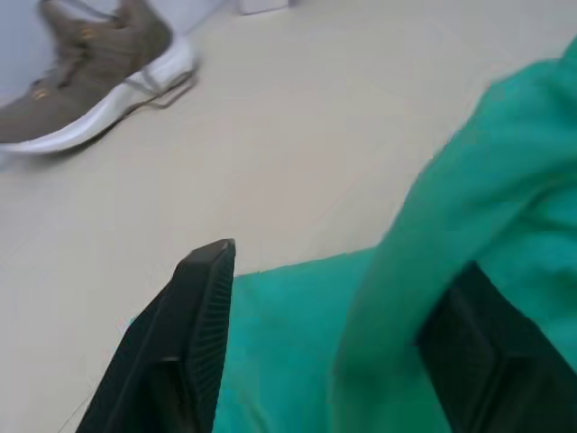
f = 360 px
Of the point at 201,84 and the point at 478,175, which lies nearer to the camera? The point at 478,175
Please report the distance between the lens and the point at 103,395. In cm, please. Approx. 5.9 cm
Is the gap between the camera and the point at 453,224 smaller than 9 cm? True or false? True
